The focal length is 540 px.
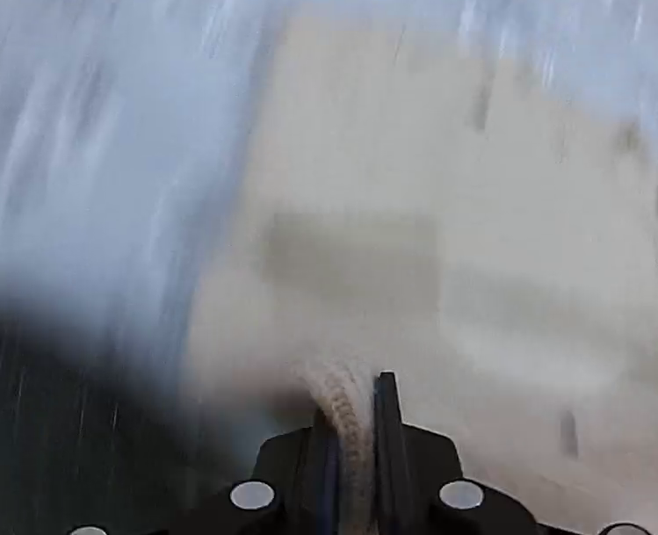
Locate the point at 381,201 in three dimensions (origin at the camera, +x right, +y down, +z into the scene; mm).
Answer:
(37, -46, 378)

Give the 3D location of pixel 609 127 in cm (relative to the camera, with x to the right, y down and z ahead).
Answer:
(29.3, -14.6, 50.0)

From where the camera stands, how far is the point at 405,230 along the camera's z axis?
0.376m

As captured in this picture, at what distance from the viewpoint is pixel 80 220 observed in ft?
1.016

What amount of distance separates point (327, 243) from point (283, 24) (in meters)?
0.191

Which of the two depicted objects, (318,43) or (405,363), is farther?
(318,43)

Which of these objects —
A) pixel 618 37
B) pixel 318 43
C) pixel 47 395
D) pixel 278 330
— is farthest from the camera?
pixel 618 37

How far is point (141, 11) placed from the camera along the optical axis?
14.48 inches

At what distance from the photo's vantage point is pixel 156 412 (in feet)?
0.958

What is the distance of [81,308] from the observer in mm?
296

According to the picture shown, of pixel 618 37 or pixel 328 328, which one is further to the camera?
pixel 618 37

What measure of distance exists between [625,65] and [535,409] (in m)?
0.460

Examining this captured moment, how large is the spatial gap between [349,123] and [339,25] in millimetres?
101

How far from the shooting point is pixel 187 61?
36.8 centimetres

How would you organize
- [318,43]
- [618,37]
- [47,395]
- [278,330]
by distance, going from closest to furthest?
[47,395] → [278,330] → [318,43] → [618,37]

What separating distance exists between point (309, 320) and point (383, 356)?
0.172 feet

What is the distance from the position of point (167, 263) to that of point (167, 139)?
8.7cm

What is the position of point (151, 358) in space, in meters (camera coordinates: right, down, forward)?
(-0.104, 0.053, 0.301)

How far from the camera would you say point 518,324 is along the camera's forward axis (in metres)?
0.376

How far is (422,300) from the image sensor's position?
0.362 m

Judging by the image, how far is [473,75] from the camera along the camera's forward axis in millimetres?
455

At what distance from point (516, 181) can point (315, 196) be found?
175mm

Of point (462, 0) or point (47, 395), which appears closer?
point (47, 395)
